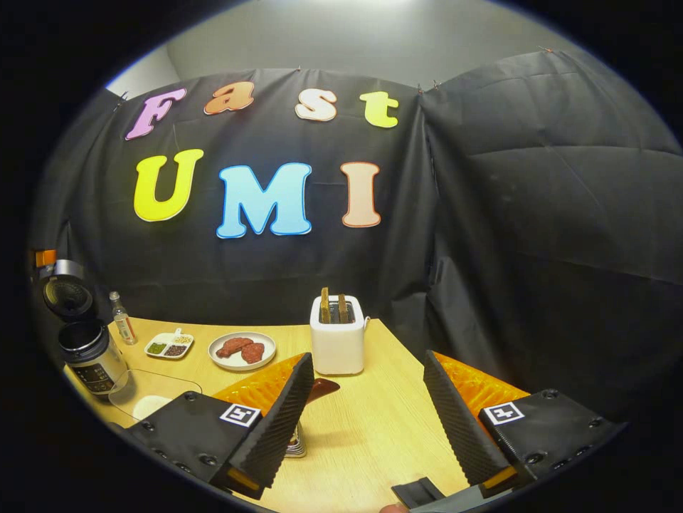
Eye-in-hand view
**Question:** What's the z-distance of the wooden table near (374,427) from the camera? (Unit: m)
**Answer:** 0.306 m

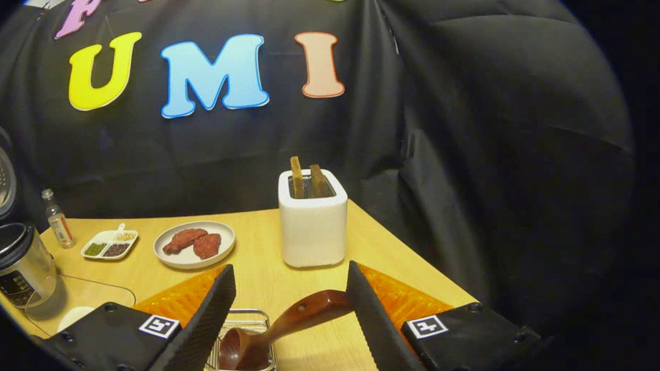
**Question:** What's the z-distance of the white holder near (313,223) from the camera? (Unit: m)
**Answer:** 0.391 m

